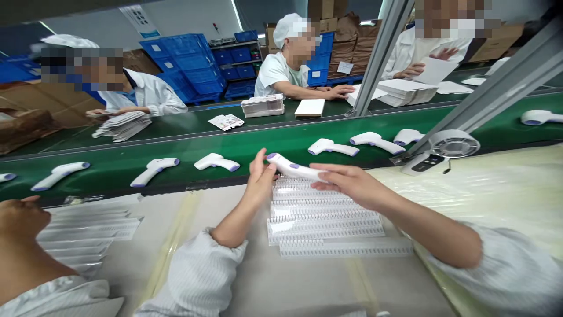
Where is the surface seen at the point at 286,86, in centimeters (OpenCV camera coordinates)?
(0.6, -51.6, 77.0)

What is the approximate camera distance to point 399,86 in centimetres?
60.4

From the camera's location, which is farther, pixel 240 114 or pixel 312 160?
pixel 240 114

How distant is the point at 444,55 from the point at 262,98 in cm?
101.0

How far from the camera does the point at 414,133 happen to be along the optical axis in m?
0.453

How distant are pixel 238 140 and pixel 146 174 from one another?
33.7 cm

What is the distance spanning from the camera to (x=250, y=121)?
67.8cm

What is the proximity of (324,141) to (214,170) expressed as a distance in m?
0.397

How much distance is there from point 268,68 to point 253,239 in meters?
1.023

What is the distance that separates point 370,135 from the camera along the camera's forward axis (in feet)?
1.514

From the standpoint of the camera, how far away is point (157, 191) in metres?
0.414

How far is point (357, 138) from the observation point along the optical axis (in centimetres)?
46.5

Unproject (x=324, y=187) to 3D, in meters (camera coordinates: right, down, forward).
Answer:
(0.075, 0.082, 0.270)

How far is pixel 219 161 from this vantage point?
460mm

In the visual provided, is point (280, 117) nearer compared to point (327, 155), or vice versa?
point (327, 155)

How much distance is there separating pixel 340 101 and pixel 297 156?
0.568 m

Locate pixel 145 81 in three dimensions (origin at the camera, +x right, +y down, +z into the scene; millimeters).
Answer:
(-855, -599, 831)

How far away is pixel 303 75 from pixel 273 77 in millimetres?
312

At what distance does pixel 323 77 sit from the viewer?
8.200ft

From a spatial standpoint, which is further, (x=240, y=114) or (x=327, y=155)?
(x=240, y=114)

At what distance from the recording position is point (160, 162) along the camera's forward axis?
490 millimetres
